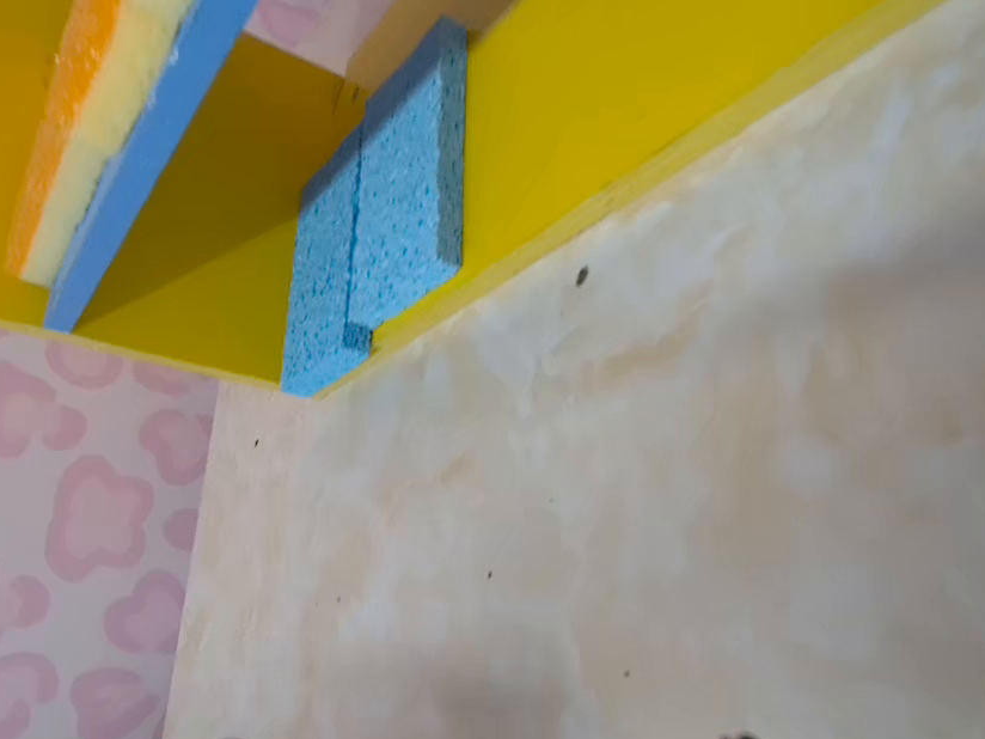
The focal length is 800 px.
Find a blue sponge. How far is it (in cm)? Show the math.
Position in the image: (416, 113)
Endpoints: (403, 311), (422, 41)
Apparent span = √((422 − 403)² + (311 − 41)²) = 271 px
Physical span ≈ 12.1 cm
Distance from the camera = focal length × physical span / apparent span = 800 × 12.1 / 271 = 35.7 cm
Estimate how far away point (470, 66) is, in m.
0.363
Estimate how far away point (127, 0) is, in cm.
19.6
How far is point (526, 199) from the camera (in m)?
0.298
